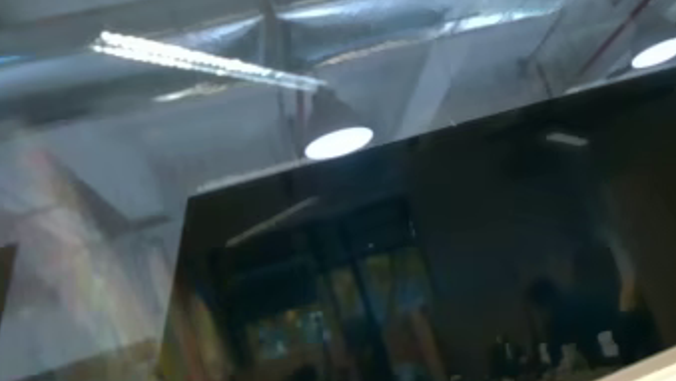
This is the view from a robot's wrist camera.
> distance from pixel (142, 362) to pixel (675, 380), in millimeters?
Approximately 715 mm
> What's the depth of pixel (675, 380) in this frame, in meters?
Approximately 0.837 m
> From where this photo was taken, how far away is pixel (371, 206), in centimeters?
Approximately 92.5 cm
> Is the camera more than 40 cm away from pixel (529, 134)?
Yes
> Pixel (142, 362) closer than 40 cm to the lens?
No
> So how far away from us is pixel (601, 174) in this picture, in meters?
Approximately 0.959 m
